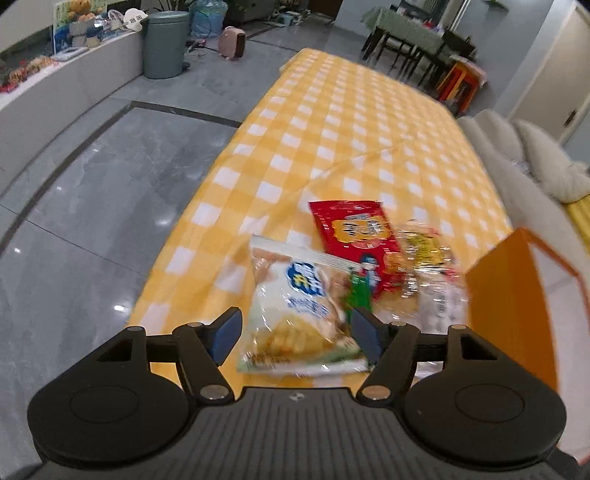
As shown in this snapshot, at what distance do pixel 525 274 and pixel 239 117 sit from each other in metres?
1.184

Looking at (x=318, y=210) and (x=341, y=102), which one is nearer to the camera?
(x=318, y=210)

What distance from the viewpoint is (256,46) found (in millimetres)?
1852

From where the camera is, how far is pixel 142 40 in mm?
1002

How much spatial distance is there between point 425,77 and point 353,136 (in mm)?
3527

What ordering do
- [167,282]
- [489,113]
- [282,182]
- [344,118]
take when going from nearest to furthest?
[167,282], [282,182], [344,118], [489,113]

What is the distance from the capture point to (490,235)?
0.418 meters

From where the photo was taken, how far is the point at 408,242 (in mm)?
289

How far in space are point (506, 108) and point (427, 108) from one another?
6.637 feet

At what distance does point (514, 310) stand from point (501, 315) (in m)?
0.020

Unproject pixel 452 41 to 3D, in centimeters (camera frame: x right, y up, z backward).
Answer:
(166.9, 219.1, -196.2)

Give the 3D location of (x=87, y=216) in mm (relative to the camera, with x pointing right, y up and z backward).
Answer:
(-625, 93, -647)

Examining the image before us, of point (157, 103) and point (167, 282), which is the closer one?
point (167, 282)

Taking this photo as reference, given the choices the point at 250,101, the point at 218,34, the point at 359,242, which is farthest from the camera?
the point at 218,34

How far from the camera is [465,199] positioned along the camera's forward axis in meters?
0.457

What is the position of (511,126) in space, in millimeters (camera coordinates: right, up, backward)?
(1010, 563, -900)

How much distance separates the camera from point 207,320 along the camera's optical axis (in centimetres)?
21.3

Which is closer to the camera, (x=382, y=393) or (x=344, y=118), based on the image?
(x=382, y=393)

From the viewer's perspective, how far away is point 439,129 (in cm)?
64.9

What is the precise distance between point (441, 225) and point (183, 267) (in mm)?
359

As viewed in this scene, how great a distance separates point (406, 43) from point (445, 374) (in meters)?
3.534

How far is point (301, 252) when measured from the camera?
0.246 m

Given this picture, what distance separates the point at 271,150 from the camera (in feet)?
1.197
